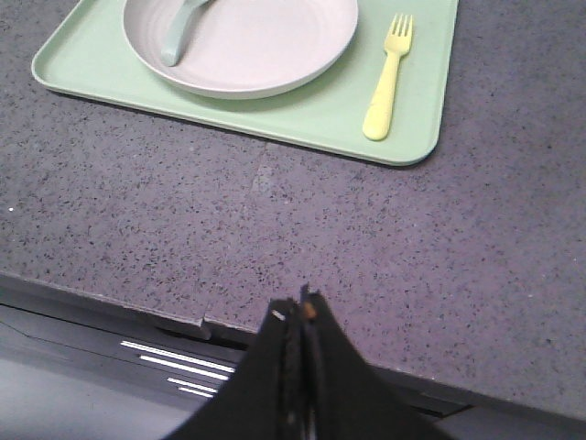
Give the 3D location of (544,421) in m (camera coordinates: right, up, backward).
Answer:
(0.166, -0.138, -0.297)

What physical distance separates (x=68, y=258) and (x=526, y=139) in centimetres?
38.0

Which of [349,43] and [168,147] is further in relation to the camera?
[349,43]

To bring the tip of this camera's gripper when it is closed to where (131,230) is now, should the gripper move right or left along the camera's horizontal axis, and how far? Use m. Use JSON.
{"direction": "left", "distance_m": 0.124}

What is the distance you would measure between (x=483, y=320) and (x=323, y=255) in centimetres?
11.7

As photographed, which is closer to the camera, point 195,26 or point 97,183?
point 97,183

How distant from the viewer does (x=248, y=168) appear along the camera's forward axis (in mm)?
374

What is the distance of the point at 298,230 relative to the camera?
0.34 metres

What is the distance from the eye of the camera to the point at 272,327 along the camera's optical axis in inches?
3.76

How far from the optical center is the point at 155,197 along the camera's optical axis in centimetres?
36.0

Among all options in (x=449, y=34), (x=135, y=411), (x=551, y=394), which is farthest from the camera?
(x=135, y=411)

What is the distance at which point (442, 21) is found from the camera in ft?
1.52

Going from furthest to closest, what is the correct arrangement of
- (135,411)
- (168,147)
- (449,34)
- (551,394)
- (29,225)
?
(135,411), (449,34), (168,147), (29,225), (551,394)

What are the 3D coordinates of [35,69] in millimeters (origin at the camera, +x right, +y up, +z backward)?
(-233, 128, -416)

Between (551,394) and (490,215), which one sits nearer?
(551,394)

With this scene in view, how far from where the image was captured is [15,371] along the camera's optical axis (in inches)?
41.26

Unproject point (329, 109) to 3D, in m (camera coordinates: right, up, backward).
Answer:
(0.035, 0.090, -0.406)

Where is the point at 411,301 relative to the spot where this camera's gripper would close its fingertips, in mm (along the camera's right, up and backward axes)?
(82, -32, -199)

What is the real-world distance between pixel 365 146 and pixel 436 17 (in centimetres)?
18.8

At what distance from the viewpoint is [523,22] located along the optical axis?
0.47 metres

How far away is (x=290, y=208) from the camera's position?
35.4 centimetres

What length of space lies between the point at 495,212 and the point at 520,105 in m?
0.12

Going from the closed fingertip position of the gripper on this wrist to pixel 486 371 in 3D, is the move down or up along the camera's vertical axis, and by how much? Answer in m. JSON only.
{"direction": "down", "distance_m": 0.072}

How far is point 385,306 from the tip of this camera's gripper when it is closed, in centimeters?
21.0

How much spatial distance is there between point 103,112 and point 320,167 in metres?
0.20

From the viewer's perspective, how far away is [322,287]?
0.32m

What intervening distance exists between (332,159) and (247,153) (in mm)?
72
